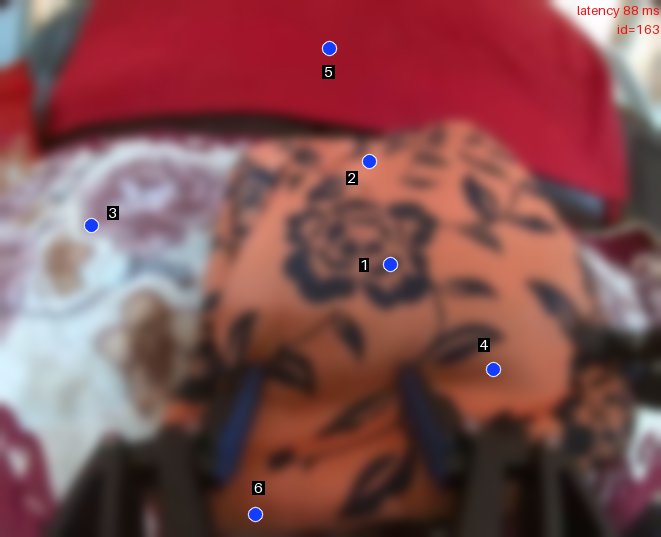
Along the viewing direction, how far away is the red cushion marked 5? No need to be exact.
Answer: About 317 millimeters
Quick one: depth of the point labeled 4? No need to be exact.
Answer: About 95 millimeters
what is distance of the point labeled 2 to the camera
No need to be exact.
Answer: About 171 millimeters
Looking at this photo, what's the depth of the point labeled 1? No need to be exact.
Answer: About 119 millimeters
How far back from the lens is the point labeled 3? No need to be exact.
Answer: About 163 millimeters
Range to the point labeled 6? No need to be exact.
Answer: About 68 millimeters
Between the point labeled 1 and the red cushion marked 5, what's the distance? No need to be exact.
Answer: About 361 millimeters
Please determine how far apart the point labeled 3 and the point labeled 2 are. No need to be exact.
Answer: About 205 millimeters
